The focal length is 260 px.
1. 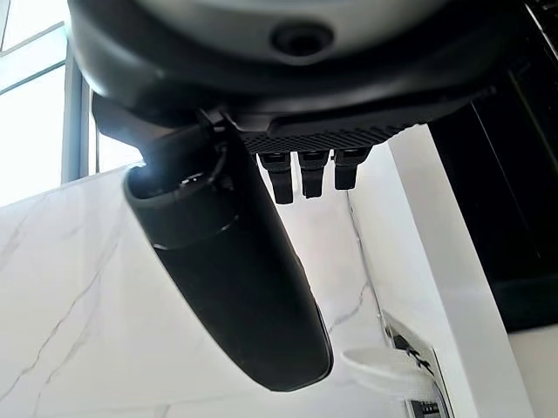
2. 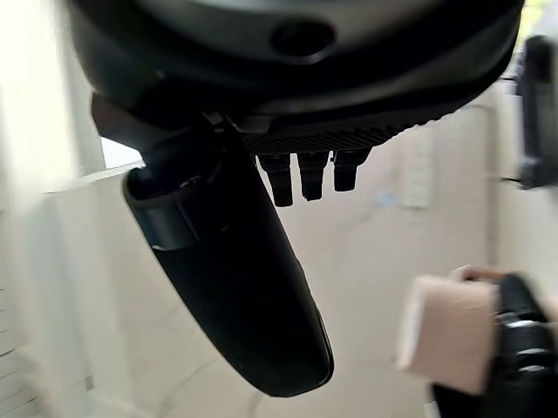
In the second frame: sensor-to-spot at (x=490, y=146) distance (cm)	61.3
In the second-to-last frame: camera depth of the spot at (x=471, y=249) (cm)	23.0
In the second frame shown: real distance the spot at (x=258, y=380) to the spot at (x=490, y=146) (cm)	75.6
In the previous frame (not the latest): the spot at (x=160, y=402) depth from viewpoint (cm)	74.4
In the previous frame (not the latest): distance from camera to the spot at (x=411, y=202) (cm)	25.6
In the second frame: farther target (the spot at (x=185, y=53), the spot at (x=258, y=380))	spot at (x=258, y=380)
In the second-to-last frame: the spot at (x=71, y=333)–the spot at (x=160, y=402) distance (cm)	41.2
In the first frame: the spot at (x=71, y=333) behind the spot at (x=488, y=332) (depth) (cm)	66.7
